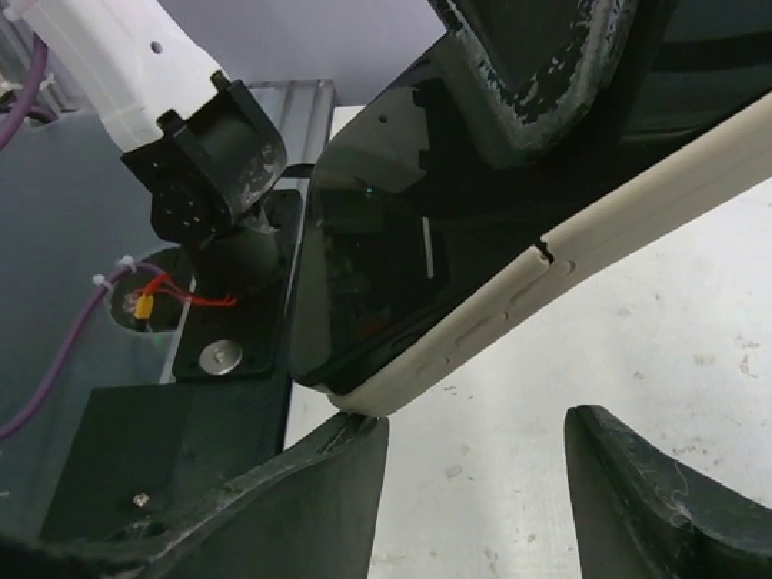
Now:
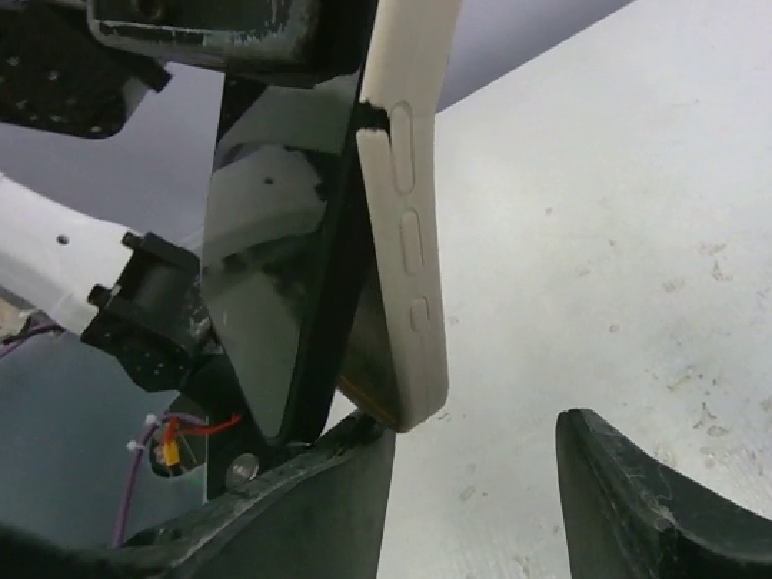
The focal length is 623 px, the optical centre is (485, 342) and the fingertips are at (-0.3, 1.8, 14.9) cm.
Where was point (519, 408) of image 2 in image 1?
[527, 412]
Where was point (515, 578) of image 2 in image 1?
[480, 569]
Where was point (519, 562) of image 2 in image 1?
[488, 556]
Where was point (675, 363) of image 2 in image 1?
[685, 431]
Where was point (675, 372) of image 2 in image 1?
[683, 439]
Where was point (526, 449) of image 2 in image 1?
[525, 451]
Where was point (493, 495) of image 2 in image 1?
[480, 483]
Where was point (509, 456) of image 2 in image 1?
[506, 452]
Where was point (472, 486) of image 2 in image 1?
[460, 467]
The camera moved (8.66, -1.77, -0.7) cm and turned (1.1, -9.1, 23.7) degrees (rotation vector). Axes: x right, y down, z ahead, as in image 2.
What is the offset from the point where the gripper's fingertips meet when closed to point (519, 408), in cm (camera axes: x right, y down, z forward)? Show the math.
Match in image 1: (527, 412)
Lens distortion: small
Corrected for the turn = (527, 412) rotated by (-1.1, 9.1, -23.7) degrees = (654, 382)
Parallax in x = 654 − 519 = 135 px
Pixels from centre = 654 − 485 = 169 px
Depth = (focal length × move right − pixels from centre × move ahead) / parallax = (623 × 8.66 − 169 × (-0.7)) / 135 = (5395.18 − (-118.3)) / 135 = 5513.48 / 135 = 40.8 cm
Right of the camera = (x − centre x) × depth / focal length = (519 − 485) × 40.8 / 623 = 2.2 cm
Down from the camera = (y − centre y) × depth / focal length = (408 − 342) × 40.8 / 623 = 4.3 cm
From the fingertips = (right, down, depth) − fingertips = (2.2, 4.3, 40.8) − (-0.3, 1.8, 14.9) = (2.5, 2.5, 25.9) cm
Would the fingertips close on that exact spot? no
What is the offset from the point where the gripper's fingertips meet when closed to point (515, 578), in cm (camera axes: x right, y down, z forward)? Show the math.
Match in image 1: (480, 569)
Lens distortion: small
Corrected for the turn = (480, 569) rotated by (-1.1, 9.1, -23.7) degrees = (675, 550)
Parallax in x = 675 − 515 = 160 px
Pixels from centre = 675 − 485 = 190 px
Depth = (focal length × move right − pixels from centre × move ahead) / parallax = (623 × 8.66 − 190 × (-0.7)) / 160 = (5395.18 − (-133)) / 160 = 5528.18 / 160 = 34.6 cm
Right of the camera = (x − centre x) × depth / focal length = (515 − 485) × 34.6 / 623 = 1.7 cm
Down from the camera = (y − centre y) × depth / focal length = (578 − 342) × 34.6 / 623 = 13.1 cm
From the fingertips = (right, down, depth) − fingertips = (1.7, 13.1, 34.6) − (-0.3, 1.8, 14.9) = (2.0, 11.3, 19.7) cm
Would the fingertips close on that exact spot? no
